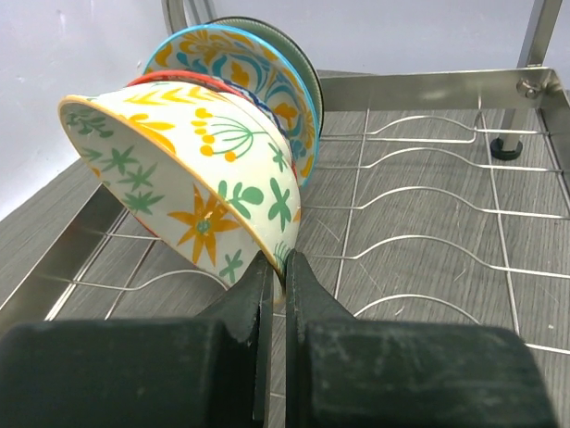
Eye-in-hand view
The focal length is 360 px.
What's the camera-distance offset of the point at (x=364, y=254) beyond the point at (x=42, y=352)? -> 22.1 centimetres
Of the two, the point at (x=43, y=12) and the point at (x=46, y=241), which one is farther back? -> The point at (x=43, y=12)
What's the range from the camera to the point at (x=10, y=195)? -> 38.4 centimetres
